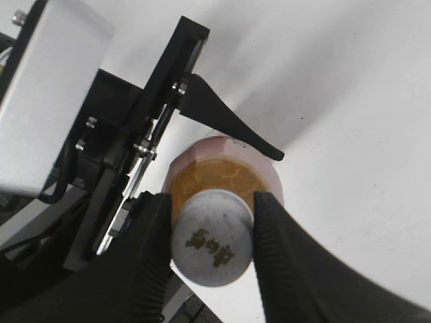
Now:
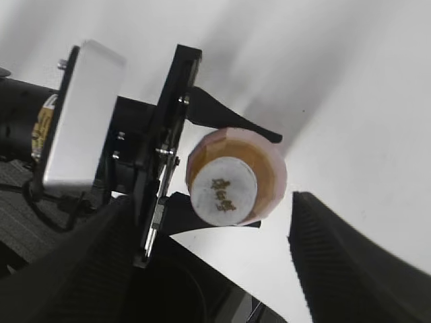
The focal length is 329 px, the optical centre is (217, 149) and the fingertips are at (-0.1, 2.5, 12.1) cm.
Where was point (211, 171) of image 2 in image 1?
[199, 215]
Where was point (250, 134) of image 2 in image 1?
[251, 153]
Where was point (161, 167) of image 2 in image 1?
[134, 162]
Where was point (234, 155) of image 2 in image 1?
[229, 184]
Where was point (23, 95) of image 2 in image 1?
out of view
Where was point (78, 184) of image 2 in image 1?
[19, 192]
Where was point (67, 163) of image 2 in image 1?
[8, 161]
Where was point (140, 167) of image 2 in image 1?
[108, 166]
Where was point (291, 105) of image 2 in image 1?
[291, 109]
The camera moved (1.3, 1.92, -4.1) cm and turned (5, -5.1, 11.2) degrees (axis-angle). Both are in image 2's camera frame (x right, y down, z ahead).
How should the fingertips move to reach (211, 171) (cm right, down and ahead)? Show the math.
Match in image 1: (199, 215)
Lens distortion: small
With the camera's turn undone = (199, 215) rotated by (-5, 5.1, -11.2) degrees = (244, 245)
Disparity in y = 245 − 171 = 74 px
Pixels from centre = 245 − 149 = 96 px
Depth = (focal length × move down − pixels from centre × move ahead) ÷ disparity = (329 × 1.92 − 96 × (-4.1)) ÷ 74 = (631.68 − (-393.6)) ÷ 74 = 1025.28 ÷ 74 = 13.9 cm
Right of the camera = (x − centre x) × depth ÷ focal length = (211 − 217) × 13.9 ÷ 329 = -0.3 cm
Down from the camera = (y − centre y) × depth ÷ focal length = (171 − 149) × 13.9 ÷ 329 = 0.9 cm
From the fingertips = (right, down, depth) − fingertips = (-0.3, 0.9, 13.9) − (-0.1, 2.5, 12.1) = (-0.2, -1.6, 1.8) cm
Is that point where the fingertips would close? no
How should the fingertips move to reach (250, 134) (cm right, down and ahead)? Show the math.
Match in image 1: (251, 153)
Lens distortion: small
With the camera's turn undone = (251, 153) rotated by (-5, 5.1, -11.2) degrees = (284, 172)
Disparity in y = 172 − 134 = 38 px
Pixels from centre = 172 − 149 = 23 px
Depth = (focal length × move down − pixels from centre × move ahead) ÷ disparity = (329 × 1.92 − 23 × (-4.1)) ÷ 38 = (631.68 − (-94.3)) ÷ 38 = 725.98 ÷ 38 = 19.1 cm
Right of the camera = (x − centre x) × depth ÷ focal length = (250 − 217) × 19.1 ÷ 329 = 1.9 cm
Down from the camera = (y − centre y) × depth ÷ focal length = (134 − 149) × 19.1 ÷ 329 = -0.9 cm
From the fingertips = (right, down, depth) − fingertips = (1.9, -0.9, 19.1) − (-0.1, 2.5, 12.1) = (2.0, -3.4, 7.0) cm
Is that point where the fingertips would close? no
